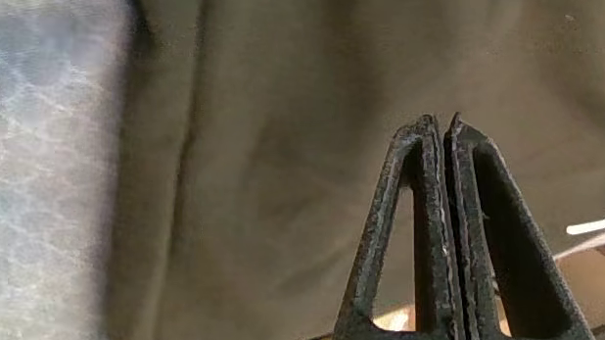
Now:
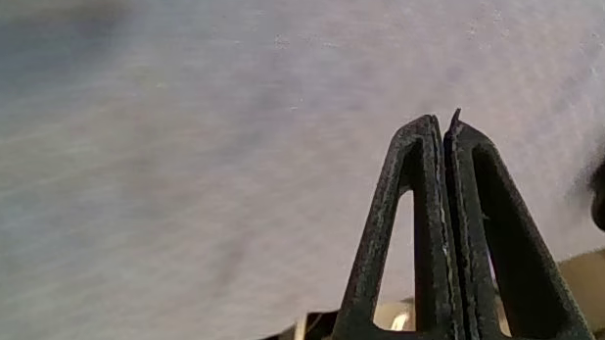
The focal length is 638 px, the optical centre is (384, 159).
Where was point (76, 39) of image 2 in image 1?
[51, 38]
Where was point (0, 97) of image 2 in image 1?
out of view
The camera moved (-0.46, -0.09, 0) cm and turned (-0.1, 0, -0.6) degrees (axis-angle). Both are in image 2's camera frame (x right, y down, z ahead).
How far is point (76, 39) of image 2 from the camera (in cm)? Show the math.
Match in image 1: (51, 38)
Lens distortion: small
Without the rotation = (51, 38) rotated by (0.1, 0, 0.6) degrees = (52, 33)
Parallax in x = 52 - 76 = -24 px
Pixels from centre = 52 - 384 = -332 px
Depth = (focal length * move right - pixels from centre * move ahead) / parallax = (638 * (-0.46) - (-332) * 0) / (-24) = (-293.48 - 0) / (-24) = -293.48 / (-24) = 12.2 cm
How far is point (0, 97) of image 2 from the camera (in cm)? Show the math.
Match in image 1: out of view, so can't triangulate
Depth ≈ 11.4 cm
